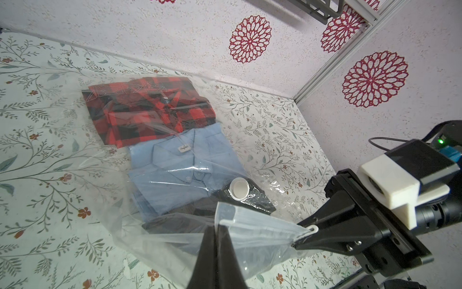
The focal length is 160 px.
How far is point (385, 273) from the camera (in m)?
0.163
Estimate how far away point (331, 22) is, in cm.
63.7
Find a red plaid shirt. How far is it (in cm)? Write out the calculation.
Location: (143, 109)
Opposite edges: (92, 120), (198, 95)
Size in the image = √((198 − 92)² + (120 − 95)²) = 109 px
Physical size ≈ 29.2 cm
Depth = focal length × physical size ÷ size in the image = 160 × 29.2 ÷ 109 = 42.9 cm
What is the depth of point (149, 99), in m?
0.453
